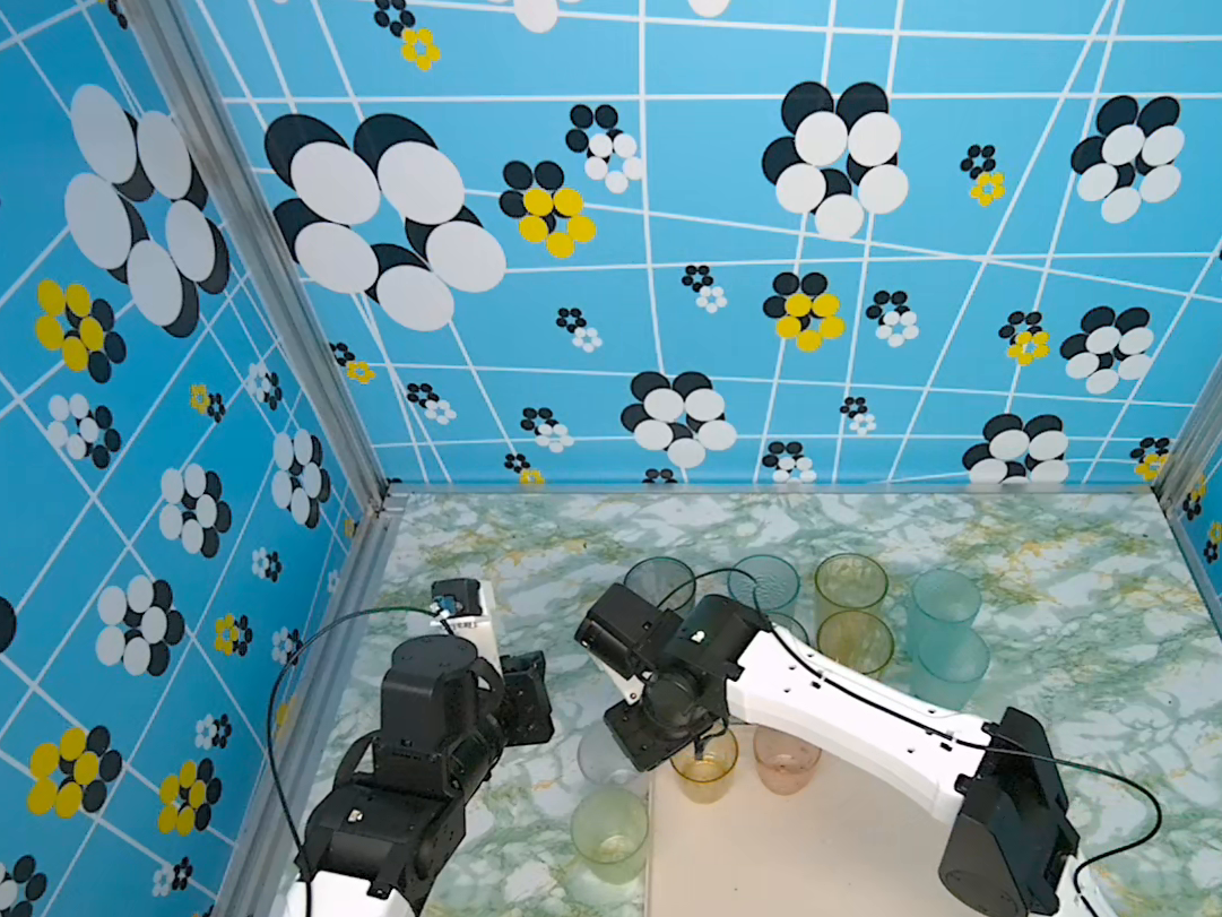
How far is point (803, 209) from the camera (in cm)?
95.1
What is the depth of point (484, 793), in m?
0.935
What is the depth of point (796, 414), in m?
1.183
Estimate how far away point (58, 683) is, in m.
0.682
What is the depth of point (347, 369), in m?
1.105
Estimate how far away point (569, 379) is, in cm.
111.3
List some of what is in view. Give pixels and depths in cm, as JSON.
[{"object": "tall yellow-olive tumbler", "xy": [847, 574], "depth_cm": 97.6}]
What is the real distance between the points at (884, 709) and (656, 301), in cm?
67.0
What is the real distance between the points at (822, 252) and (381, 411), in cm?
63.7
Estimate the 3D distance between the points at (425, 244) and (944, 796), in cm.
84.6
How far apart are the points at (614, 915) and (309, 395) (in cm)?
76.4
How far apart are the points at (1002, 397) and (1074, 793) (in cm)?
52.9
